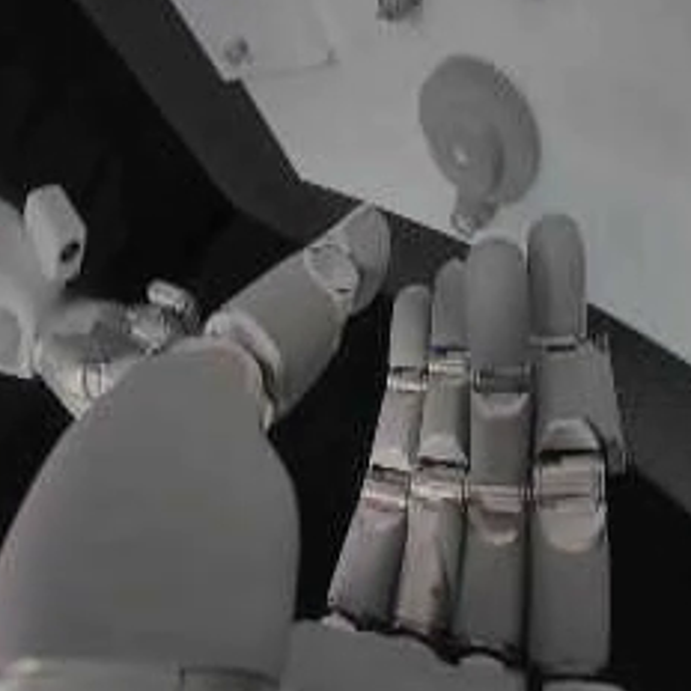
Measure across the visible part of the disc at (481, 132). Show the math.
True size ≈ 5.8 cm
Edges: (427, 78), (532, 184)
Size in pixels = sqrt((532 - 427)^2 + (184 - 78)^2) = 149 px
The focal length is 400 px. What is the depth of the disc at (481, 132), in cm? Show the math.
Depth = focal length * true size / size in pixels = 400 * 5.8 / 149 = 15.6 cm
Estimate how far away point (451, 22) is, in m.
0.13
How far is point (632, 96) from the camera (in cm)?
9.1
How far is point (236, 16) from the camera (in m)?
0.21
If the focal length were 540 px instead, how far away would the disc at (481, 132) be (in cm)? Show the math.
Depth = focal length * true size / size in pixels = 540 * 5.8 / 149 = 21.0 cm
